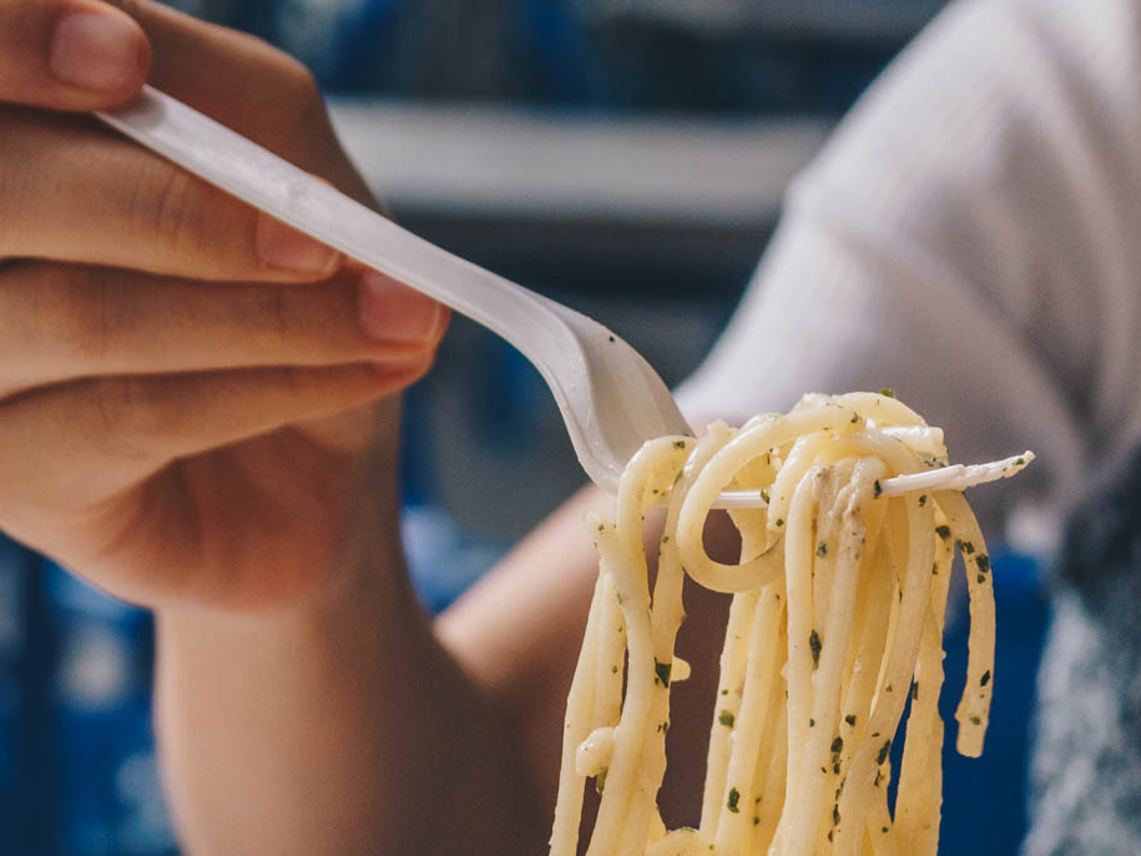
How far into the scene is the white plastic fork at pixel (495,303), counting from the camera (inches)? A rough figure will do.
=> 13
